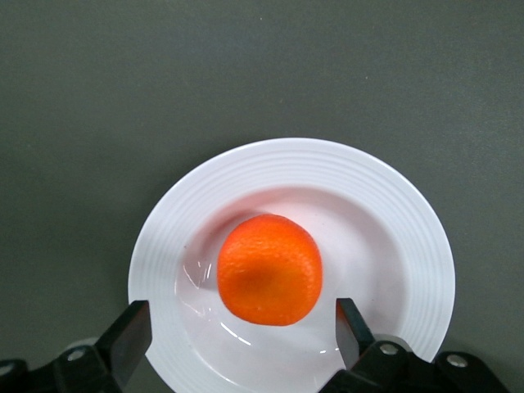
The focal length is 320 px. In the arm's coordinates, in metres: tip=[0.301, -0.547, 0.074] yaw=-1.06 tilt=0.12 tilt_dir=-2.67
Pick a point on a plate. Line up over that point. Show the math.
Plate: at (379, 235)
Spot straight below the gripper: (246, 302)
Error right in the image ≈ 0.089 m
Error up in the image ≈ 0.026 m
Image right, in the arm's axes = (cos(yaw), sin(yaw)) = (cos(-1.06), sin(-1.06)) = (0.489, -0.872)
Image up, in the arm's axes = (-sin(yaw), cos(yaw)) = (0.872, 0.489)
Move = error right × image right + error up × image up = 0.089 × (0.489, -0.872) + 0.026 × (0.872, 0.489) = (0.066, -0.065) m
New position = tip + move = (0.301, -0.547) + (0.066, -0.065) = (0.367, -0.612) m
Distance to move = √(0.066² + (-0.065)²) = 0.093 m
Lined up before moving (within 0.02 m)? 0.093 ≥ 0.02, so no
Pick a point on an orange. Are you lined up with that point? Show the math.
Orange: at (270, 262)
Spot straight below the gripper: (246, 302)
Error right in the image ≈ 0.015 m
Error up in the image ≈ 0.024 m
Image right, in the arm's axes = (cos(yaw), sin(yaw)) = (cos(-1.06), sin(-1.06)) = (0.489, -0.872)
Image up, in the arm's axes = (-sin(yaw), cos(yaw)) = (0.872, 0.489)
Move = error right × image right + error up × image up = 0.015 × (0.489, -0.872) + 0.024 × (0.872, 0.489) = (0.028, -0.001) m
New position = tip + move = (0.301, -0.547) + (0.028, -0.001) = (0.329, -0.548) m
Distance to move = √(0.028² + (-0.001)²) = 0.028 m
Lined up (within 0.02 m)? 0.028 ≥ 0.02, so no
